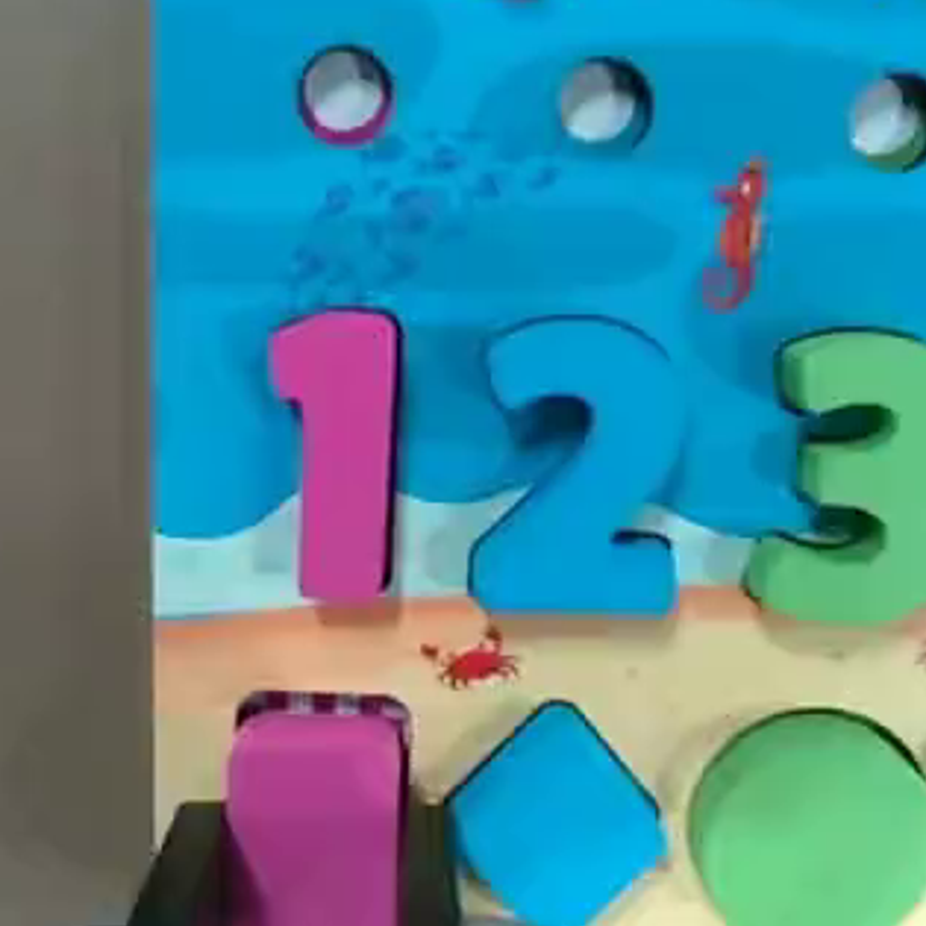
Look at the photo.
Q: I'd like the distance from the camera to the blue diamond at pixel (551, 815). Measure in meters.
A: ~0.155 meters
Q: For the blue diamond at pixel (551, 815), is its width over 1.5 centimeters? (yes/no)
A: yes
